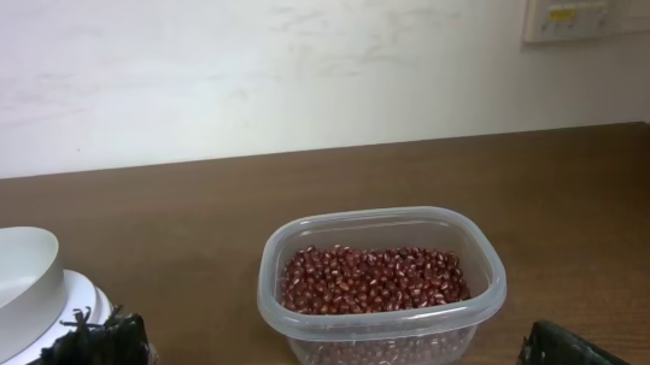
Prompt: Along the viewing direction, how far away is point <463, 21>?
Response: 556 millimetres

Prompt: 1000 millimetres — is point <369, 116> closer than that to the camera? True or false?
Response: true

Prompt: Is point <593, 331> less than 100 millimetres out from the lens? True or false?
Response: false

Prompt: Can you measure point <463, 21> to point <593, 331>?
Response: 439 millimetres

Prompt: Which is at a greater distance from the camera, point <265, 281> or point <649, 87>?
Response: point <649, 87>

